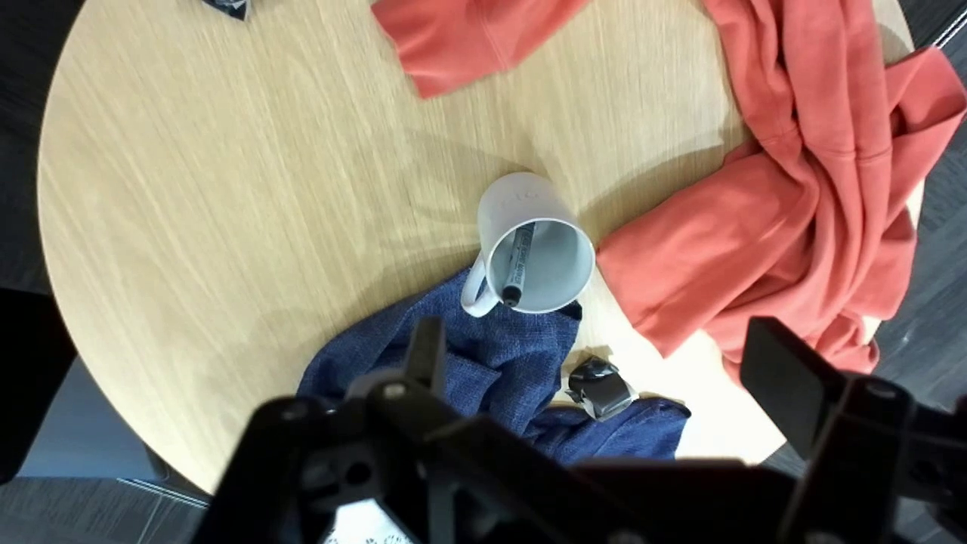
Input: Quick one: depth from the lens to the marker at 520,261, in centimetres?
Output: about 46.7 centimetres
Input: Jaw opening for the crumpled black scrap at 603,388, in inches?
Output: about 2.3 inches
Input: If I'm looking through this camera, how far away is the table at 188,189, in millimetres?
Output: about 508 millimetres
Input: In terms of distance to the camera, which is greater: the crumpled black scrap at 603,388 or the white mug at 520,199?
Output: the crumpled black scrap
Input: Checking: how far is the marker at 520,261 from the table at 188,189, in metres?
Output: about 0.312 metres
